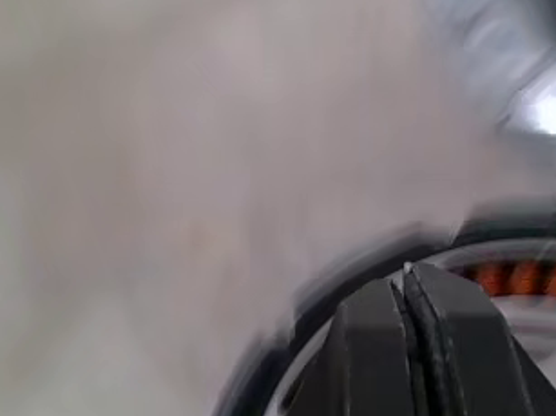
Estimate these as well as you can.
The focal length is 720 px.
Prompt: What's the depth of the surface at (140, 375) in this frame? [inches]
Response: 6.5 inches

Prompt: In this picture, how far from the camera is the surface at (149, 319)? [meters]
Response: 0.178 meters

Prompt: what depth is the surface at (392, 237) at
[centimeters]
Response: 15.8 centimeters

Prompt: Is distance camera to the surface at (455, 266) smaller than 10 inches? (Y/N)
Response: Y

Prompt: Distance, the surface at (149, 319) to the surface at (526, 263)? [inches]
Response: 3.8 inches

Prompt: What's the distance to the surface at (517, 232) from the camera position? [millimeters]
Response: 124 millimeters

